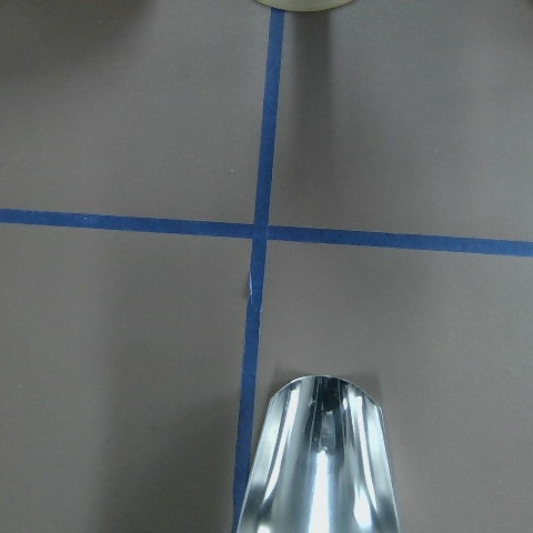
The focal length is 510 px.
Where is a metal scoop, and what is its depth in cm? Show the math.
Position in the image: (320, 476)
Edge pixels: (257, 454), (386, 454)
Size in the image = 386 - 257 = 129 px
Actual size ≈ 8.2 cm
Distance from the camera = focal length * actual size / size in the image = 510 * 8.2 / 129 = 32.4 cm
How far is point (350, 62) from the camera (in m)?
0.353
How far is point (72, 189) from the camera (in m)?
0.360
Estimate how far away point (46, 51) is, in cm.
36.7
